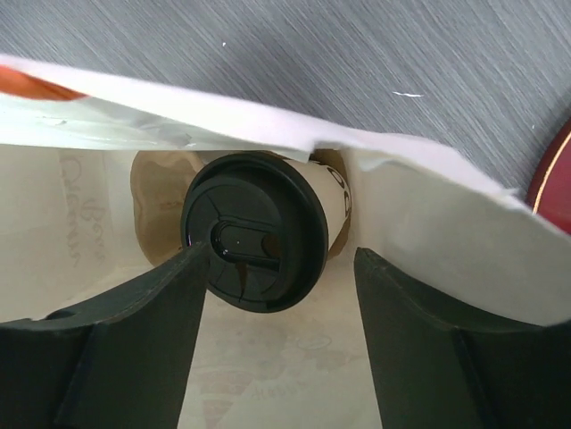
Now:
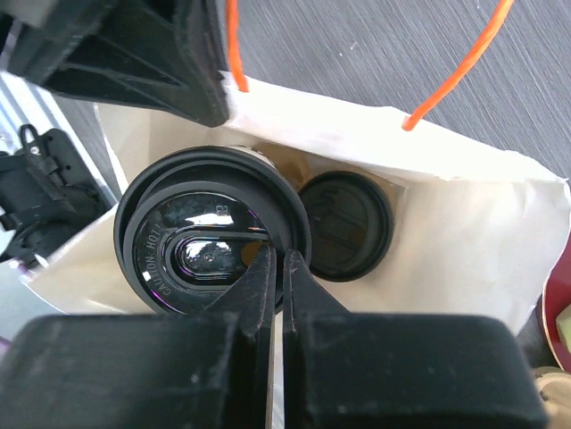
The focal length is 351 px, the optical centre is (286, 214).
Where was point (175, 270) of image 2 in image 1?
moved
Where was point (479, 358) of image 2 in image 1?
on the gripper
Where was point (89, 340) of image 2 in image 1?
on the gripper
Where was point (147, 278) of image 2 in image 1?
moved
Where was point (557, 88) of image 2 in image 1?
out of view
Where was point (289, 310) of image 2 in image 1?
on the gripper
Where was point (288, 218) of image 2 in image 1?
moved
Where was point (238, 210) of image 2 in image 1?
moved
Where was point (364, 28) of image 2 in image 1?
out of view
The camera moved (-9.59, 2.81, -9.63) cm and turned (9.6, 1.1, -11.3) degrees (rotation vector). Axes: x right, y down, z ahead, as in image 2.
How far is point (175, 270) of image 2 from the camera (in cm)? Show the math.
Same point in image 1: it moved, so can't triangulate
Estimated depth ≈ 14.9 cm
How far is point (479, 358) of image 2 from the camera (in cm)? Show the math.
Same point in image 1: it moves with the camera, so can't triangulate
Estimated depth ≈ 3.1 cm
